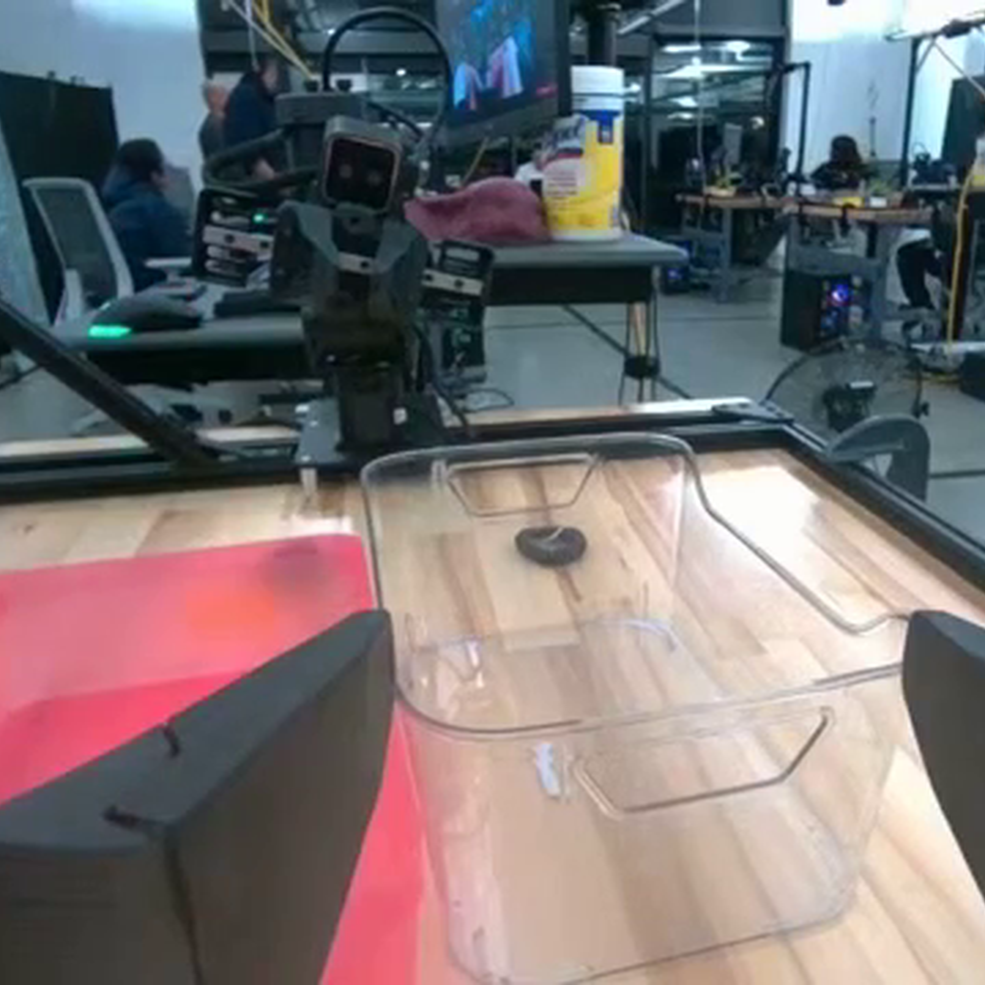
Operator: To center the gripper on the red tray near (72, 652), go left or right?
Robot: left
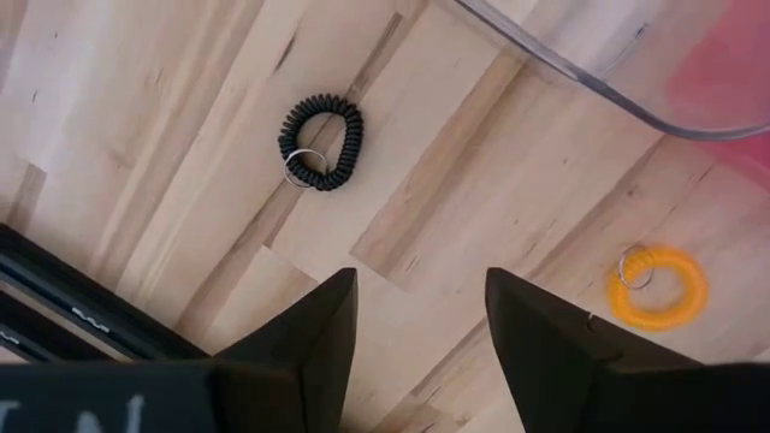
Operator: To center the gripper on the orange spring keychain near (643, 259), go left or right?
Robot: right
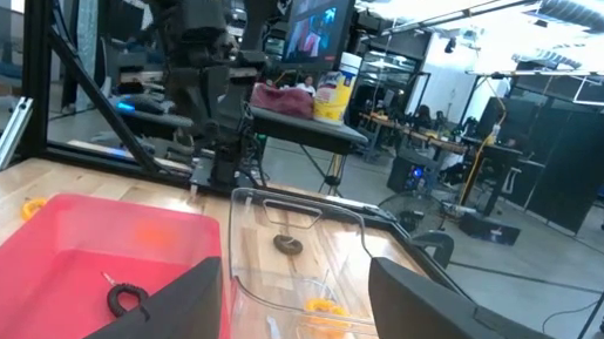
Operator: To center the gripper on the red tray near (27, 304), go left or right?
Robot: left
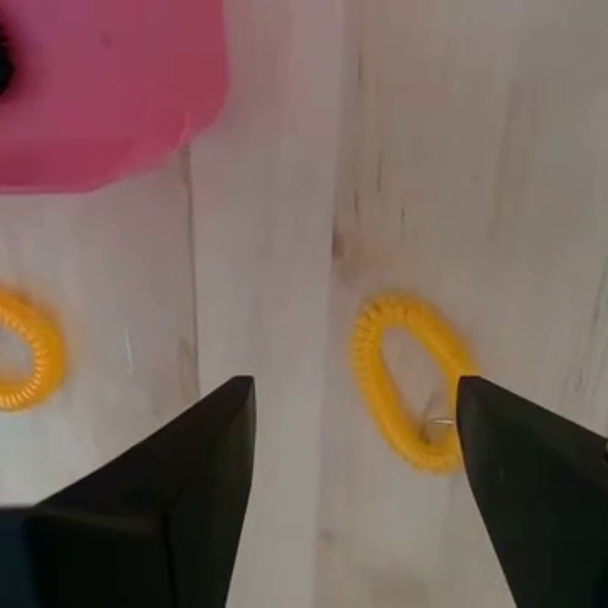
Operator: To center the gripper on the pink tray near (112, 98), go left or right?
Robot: left
